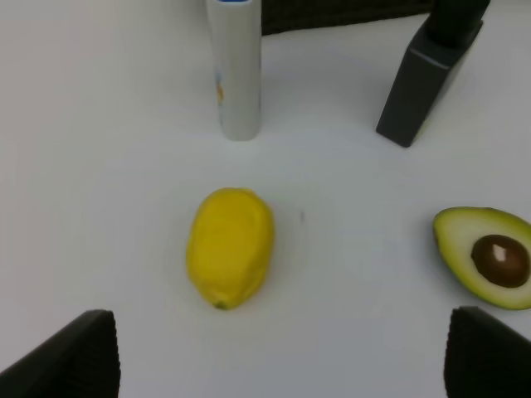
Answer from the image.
(1) Say how far the tool tip is from the white bottle. (in metres) Return JSON.
Solution: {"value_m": 0.247}
(2) Should the hand be moved left or right to match up with the lemon? Return JSON.
Solution: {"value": "left"}
(3) Advance the TCP 0.13 metres along its approach direction: would it remain short of the lemon? Return JSON.
Solution: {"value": true}
